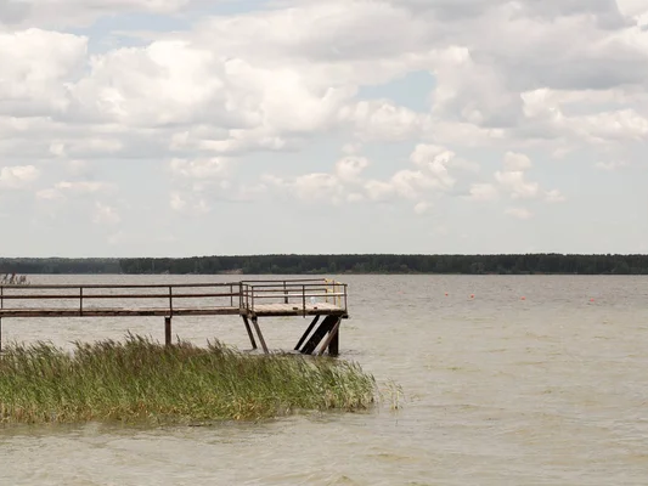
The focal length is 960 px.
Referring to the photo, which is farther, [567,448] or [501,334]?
[501,334]

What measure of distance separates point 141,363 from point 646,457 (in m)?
13.2

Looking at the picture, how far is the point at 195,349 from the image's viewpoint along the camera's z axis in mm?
29812

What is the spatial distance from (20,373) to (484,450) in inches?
479

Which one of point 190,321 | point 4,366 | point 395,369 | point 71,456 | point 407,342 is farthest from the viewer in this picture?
point 190,321

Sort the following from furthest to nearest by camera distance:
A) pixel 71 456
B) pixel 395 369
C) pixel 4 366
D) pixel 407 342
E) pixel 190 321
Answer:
pixel 190 321
pixel 407 342
pixel 395 369
pixel 4 366
pixel 71 456

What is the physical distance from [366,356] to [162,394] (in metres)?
20.4

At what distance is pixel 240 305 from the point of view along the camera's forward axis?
38.5m

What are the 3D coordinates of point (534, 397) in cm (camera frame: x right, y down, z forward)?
(667, 492, 3059)

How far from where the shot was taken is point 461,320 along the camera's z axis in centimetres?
7841

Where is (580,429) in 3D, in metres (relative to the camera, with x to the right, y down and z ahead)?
(6.58, 4.79, 24.73)

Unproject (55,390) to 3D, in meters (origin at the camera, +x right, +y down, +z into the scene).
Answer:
(-6.75, 3.71, 24.10)

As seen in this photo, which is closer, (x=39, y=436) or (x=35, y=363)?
(x=39, y=436)

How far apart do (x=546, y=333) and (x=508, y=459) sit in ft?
140

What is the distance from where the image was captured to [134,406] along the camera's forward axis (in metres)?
23.7

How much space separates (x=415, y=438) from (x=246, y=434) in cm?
406

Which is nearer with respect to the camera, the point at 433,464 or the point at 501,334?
the point at 433,464

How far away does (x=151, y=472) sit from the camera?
19378mm

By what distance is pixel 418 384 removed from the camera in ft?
110

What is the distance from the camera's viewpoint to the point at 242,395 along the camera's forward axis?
2461 cm

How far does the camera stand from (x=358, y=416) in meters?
25.1

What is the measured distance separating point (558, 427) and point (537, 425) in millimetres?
527

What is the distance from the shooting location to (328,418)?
24.7 m
